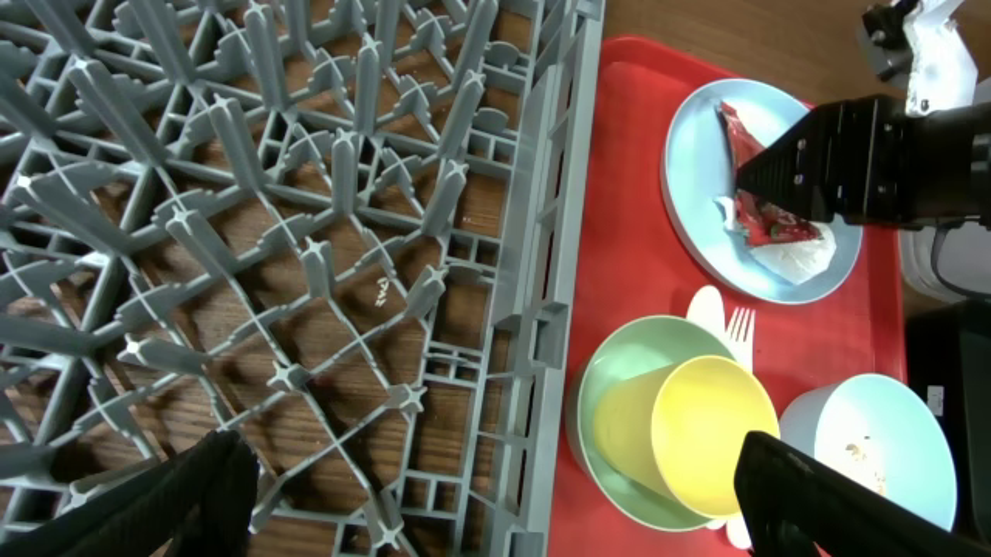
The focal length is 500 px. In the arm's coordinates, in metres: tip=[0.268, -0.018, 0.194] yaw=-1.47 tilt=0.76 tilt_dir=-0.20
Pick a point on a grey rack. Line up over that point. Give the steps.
Grey rack: at (59, 149)
Where the gripper would land: (397, 427)
Offset right in the image ~ -0.184 m
Offset up in the image ~ 0.138 m
Image right, in the arm's axes = (cos(yaw), sin(yaw)) = (cos(-1.47), sin(-1.47)) = (0.101, -0.995)
Image up, in the arm's axes = (-sin(yaw), cos(yaw)) = (0.995, 0.101)
Move = offset right * image right + offset up * image up = -0.184 * (0.101, -0.995) + 0.138 * (0.995, 0.101) = (0.119, 0.197) m
Goal = tip + move = (0.268, -0.018) + (0.119, 0.197) = (0.387, 0.179) m
Length of the move = sqrt(0.119**2 + 0.197**2) = 0.230 m
Lined up already (within 0.02 m)? 0.230 >= 0.02, so no
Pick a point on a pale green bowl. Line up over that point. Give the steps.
Pale green bowl: at (658, 341)
Where the gripper would land: (397, 427)
Offset right in the image ~ 0.155 m
Offset up in the image ~ 0.053 m
Image right, in the arm's axes = (cos(yaw), sin(yaw)) = (cos(-1.47), sin(-1.47)) = (0.101, -0.995)
Image up, in the arm's axes = (-sin(yaw), cos(yaw)) = (0.995, 0.101)
Move = offset right * image right + offset up * image up = 0.155 * (0.101, -0.995) + 0.053 * (0.995, 0.101) = (0.068, -0.149) m
Goal = tip + move = (0.268, -0.018) + (0.068, -0.149) = (0.336, -0.167) m
Length of the move = sqrt(0.068**2 + (-0.149)**2) = 0.164 m
Lined up already (within 0.02 m)? 0.164 >= 0.02, so no
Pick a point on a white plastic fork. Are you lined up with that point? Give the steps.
White plastic fork: at (745, 316)
Where the gripper would land: (397, 427)
Offset right in the image ~ 0.246 m
Offset up in the image ~ 0.078 m
Image right, in the arm's axes = (cos(yaw), sin(yaw)) = (cos(-1.47), sin(-1.47)) = (0.101, -0.995)
Image up, in the arm's axes = (-sin(yaw), cos(yaw)) = (0.995, 0.101)
Move = offset right * image right + offset up * image up = 0.246 * (0.101, -0.995) + 0.078 * (0.995, 0.101) = (0.102, -0.237) m
Goal = tip + move = (0.268, -0.018) + (0.102, -0.237) = (0.370, -0.255) m
Length of the move = sqrt(0.102**2 + (-0.237)**2) = 0.258 m
Lined up (within 0.02 m)? 0.258 >= 0.02, so no
